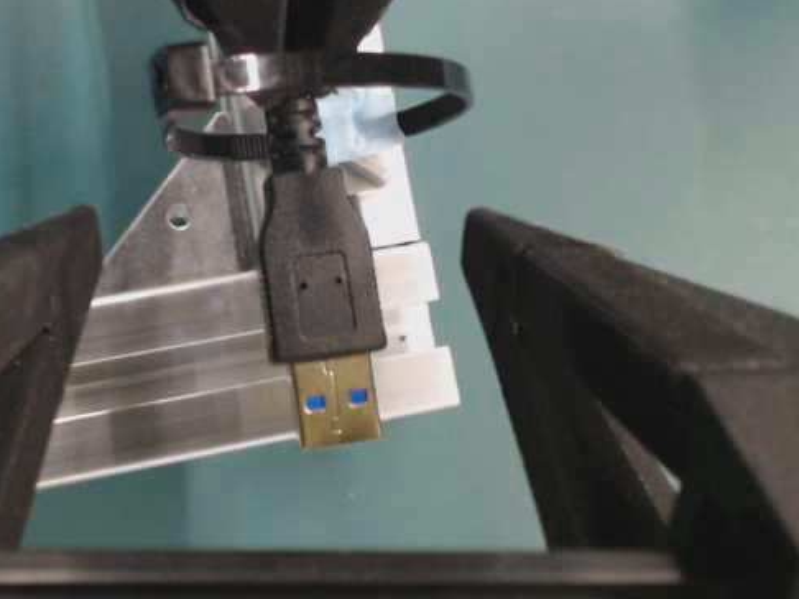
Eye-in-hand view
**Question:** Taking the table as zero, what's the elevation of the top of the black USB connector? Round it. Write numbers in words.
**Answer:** Six centimetres

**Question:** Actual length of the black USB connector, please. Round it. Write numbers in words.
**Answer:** Four centimetres

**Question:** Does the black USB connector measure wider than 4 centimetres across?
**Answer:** No

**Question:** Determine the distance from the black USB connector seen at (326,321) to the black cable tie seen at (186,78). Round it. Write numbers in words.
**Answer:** Five centimetres

